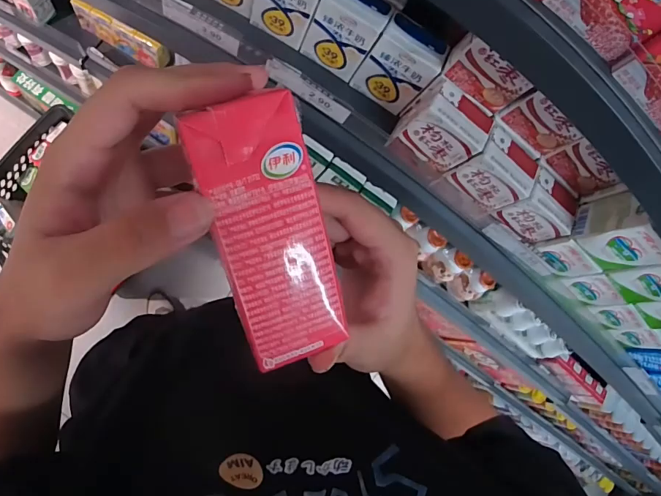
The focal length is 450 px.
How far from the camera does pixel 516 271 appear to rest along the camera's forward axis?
1.777ft

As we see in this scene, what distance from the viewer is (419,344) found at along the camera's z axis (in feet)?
0.916

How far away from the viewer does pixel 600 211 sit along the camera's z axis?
1.271 ft

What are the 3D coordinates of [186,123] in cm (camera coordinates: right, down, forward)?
(-4.6, -4.1, 13.6)

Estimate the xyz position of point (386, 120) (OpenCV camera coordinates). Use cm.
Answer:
(6.6, -14.0, 48.4)

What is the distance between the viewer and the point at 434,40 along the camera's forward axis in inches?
15.59

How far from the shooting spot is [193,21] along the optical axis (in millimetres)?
419

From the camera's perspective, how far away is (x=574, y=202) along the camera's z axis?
0.425 meters

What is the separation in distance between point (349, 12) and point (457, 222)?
26.8 cm

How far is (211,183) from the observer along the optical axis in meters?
0.145

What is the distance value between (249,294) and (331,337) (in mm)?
42

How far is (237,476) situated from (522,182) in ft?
1.150

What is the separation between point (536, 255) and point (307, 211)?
40.1 cm

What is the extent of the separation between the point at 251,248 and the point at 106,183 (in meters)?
0.065

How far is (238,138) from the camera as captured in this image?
14.3 cm

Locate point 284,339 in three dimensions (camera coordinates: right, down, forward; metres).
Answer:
(-0.018, 0.036, 0.175)

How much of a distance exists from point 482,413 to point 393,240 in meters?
0.232

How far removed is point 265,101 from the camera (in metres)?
0.142
